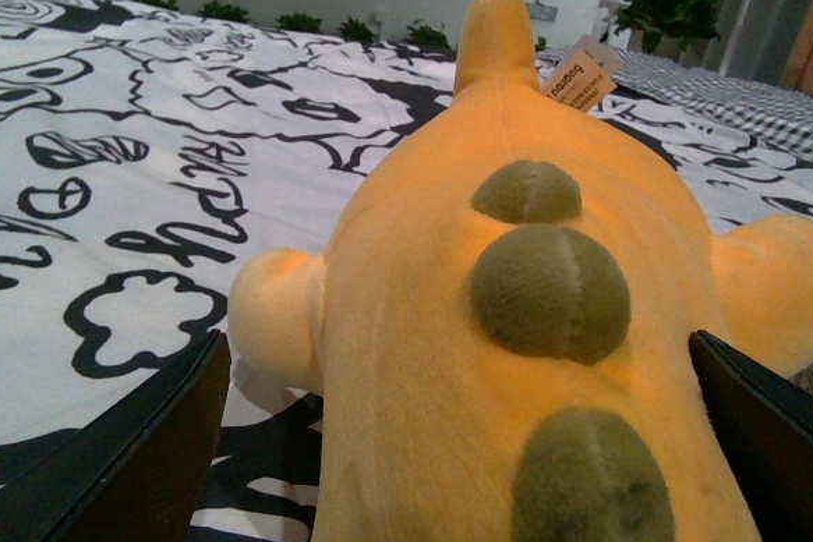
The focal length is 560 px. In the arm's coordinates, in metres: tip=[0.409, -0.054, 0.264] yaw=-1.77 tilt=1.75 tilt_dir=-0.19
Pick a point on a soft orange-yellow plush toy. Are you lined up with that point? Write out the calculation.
Soft orange-yellow plush toy: pixel (407, 361)
Where the gripper would land, going straight down: (450, 351)
Offset right in the picture ≈ -0.008 m
Offset up in the picture ≈ -0.012 m
Picture right, in the arm's axes = (cos(yaw), sin(yaw)) = (cos(-1.77), sin(-1.77)) = (-0.198, -0.980)
Picture up, in the arm's axes = (-sin(yaw), cos(yaw)) = (0.980, -0.198)
Move = offset right × picture right + offset up × picture up = -0.008 × (-0.198, -0.980) + (-0.012) × (0.980, -0.198) = (-0.010, 0.010) m
New position = tip + move = (0.409, -0.054) + (-0.010, 0.010) = (0.399, -0.044) m
Distance to move = √((-0.010)² + 0.010²) = 0.014 m
Lined up (within 0.02 m)? 0.014 < 0.02, so yes
